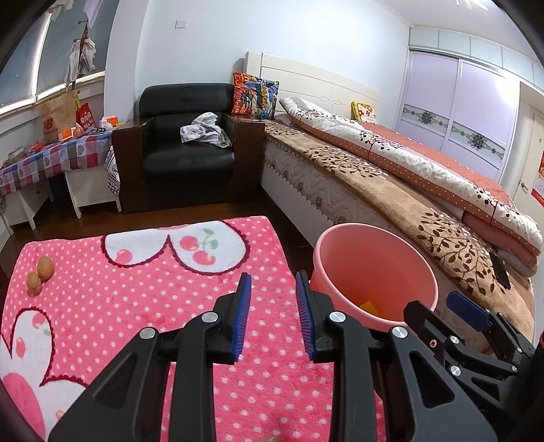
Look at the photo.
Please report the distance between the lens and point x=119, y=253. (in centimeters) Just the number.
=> 25.9
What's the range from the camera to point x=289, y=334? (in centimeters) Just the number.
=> 21.4
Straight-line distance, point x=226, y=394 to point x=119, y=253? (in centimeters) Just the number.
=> 25.2
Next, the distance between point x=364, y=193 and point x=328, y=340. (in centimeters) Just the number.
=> 64.0
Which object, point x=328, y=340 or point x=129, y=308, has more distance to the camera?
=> point x=129, y=308
